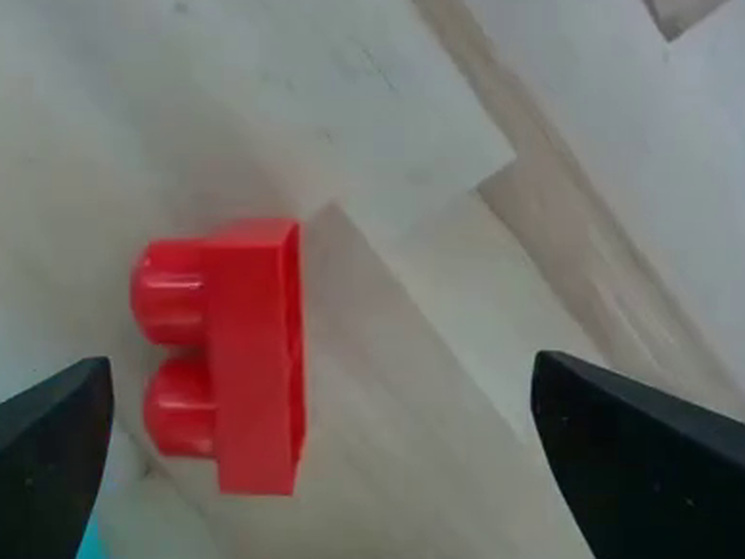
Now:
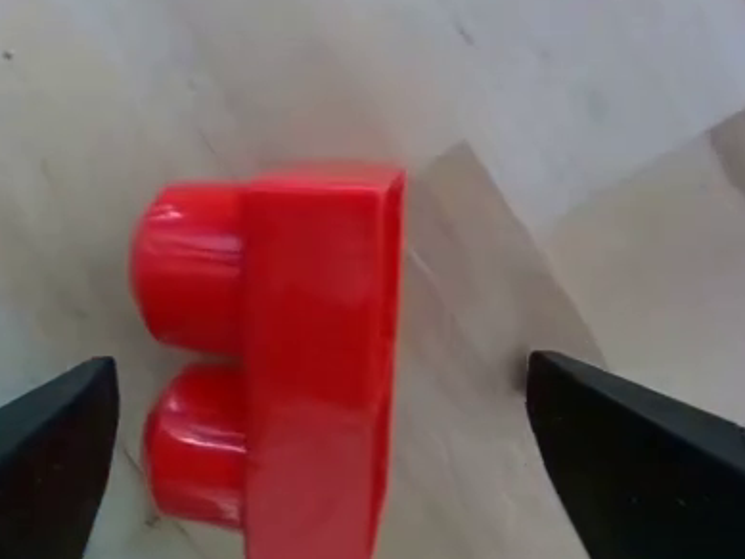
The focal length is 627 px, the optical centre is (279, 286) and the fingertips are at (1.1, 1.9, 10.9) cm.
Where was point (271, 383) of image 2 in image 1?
[226, 364]
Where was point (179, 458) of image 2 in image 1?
[167, 419]
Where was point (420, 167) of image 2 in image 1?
[308, 216]
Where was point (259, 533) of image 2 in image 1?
[225, 459]
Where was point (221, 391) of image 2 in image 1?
[193, 373]
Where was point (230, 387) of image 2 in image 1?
[199, 371]
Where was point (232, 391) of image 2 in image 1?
[203, 370]
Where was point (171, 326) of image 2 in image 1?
[159, 334]
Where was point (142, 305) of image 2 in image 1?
[140, 322]
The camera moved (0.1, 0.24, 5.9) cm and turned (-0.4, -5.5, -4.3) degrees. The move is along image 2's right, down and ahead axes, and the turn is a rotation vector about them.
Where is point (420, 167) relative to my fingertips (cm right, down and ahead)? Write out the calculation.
Same point in image 1: (308, 216)
Lens distortion: small
Without the rotation = (308, 216) rotated by (0.4, 5.5, 4.3) degrees = (374, 216)
Parallax in y = 216 - 167 = 49 px
Pixels from centre = 216 - 286 = -70 px
Depth = (focal length * move down - pixels from centre * move ahead) / parallax = (627 * 0.24 - (-70) * 5.9) / 49 = (150.48 - (-413)) / 49 = 563.48 / 49 = 11.5 cm
Right of the camera = (x - centre x) * depth / focal length = (420 - 279) * 11.5 / 627 = 2.6 cm
Down from the camera = (y - centre y) * depth / focal length = (167 - 286) * 11.5 / 627 = -2.2 cm
Offset = (right, down, depth) - fingertips = (2.6, -2.2, 11.5) - (1.1, 1.9, 10.9) = (1.5, -4.1, 0.6) cm
Would closing now pinch that exact spot? no
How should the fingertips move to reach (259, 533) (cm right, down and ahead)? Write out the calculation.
Same point in image 1: (225, 459)
Lens distortion: small
Without the rotation = (225, 459) rotated by (0.4, 5.5, 4.3) degrees = (273, 451)
Parallax in y = 451 - 533 = -82 px
Pixels from centre = 451 - 286 = 165 px
Depth = (focal length * move down - pixels from centre * move ahead) / parallax = (627 * 0.24 - 165 * 5.9) / (-82) = (150.48 - 973.5) / (-82) = -823.02 / (-82) = 10.0 cm
Right of the camera = (x - centre x) * depth / focal length = (259 - 279) * 10.0 / 627 = -0.3 cm
Down from the camera = (y - centre y) * depth / focal length = (533 - 286) * 10.0 / 627 = 3.9 cm
Offset = (right, down, depth) - fingertips = (-0.3, 3.9, 10.0) - (1.1, 1.9, 10.9) = (-1.4, 2.0, -0.9) cm
Would closing now pinch that exact spot? maybe
